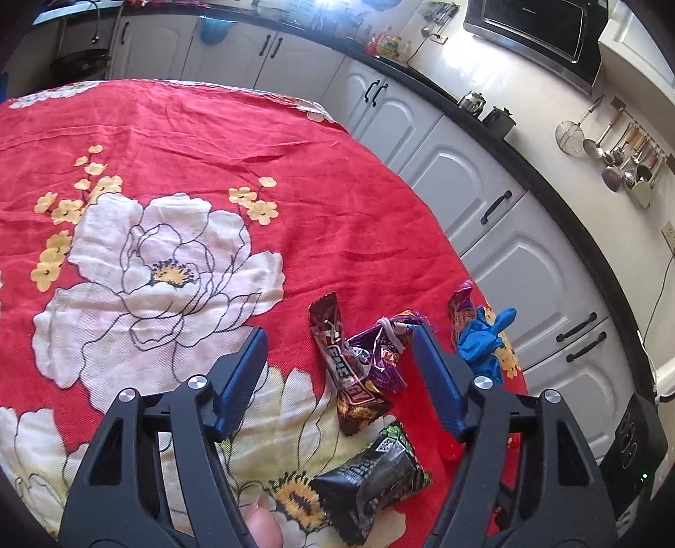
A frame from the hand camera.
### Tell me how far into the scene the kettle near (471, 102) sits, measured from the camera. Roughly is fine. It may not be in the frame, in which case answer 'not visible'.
34 inches

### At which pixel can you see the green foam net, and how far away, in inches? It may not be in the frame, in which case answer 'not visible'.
not visible

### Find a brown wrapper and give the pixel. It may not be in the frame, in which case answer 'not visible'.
(350, 380)

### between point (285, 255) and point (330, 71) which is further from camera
point (330, 71)

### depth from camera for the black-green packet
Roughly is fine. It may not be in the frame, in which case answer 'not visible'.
4 inches

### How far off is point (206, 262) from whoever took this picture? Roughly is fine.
6 inches

